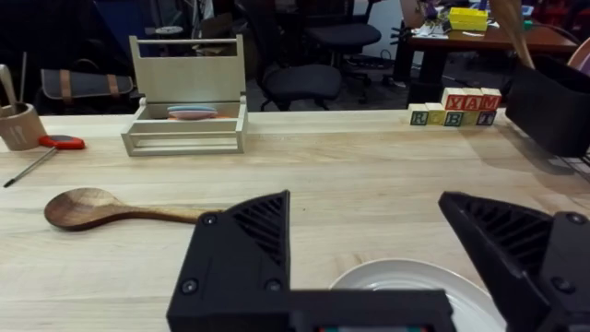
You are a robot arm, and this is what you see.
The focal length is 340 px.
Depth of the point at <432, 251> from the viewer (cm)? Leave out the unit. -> 37.9
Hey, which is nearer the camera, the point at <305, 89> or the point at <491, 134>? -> point at <491, 134>
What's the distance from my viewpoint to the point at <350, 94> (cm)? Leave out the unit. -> 285.9
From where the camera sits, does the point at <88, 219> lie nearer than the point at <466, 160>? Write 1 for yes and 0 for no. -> 1
